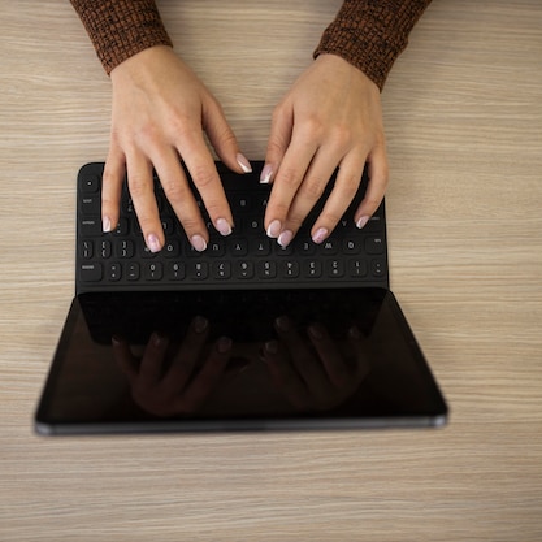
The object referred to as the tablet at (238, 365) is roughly 10 in long.
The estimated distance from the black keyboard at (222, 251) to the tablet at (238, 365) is 4 in.
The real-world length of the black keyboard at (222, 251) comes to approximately 10 in.
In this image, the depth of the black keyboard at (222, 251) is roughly 22 in.
